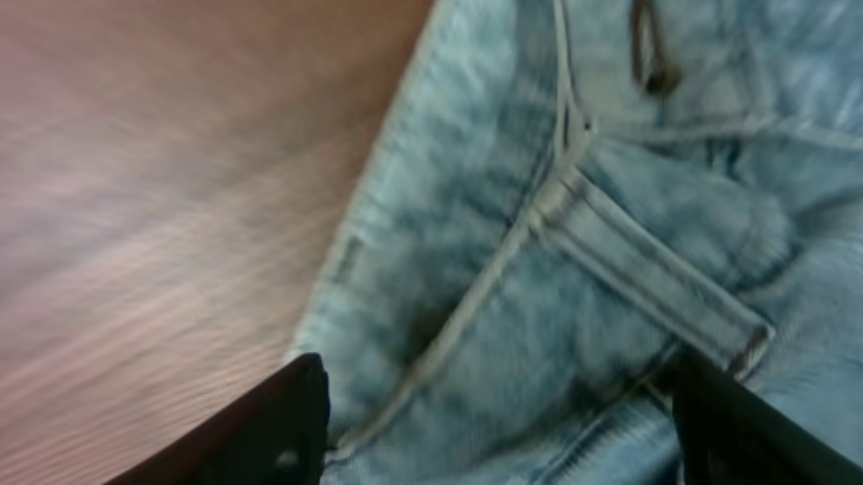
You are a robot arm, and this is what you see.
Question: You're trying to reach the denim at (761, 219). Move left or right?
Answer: Right.

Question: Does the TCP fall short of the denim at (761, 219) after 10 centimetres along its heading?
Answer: No.

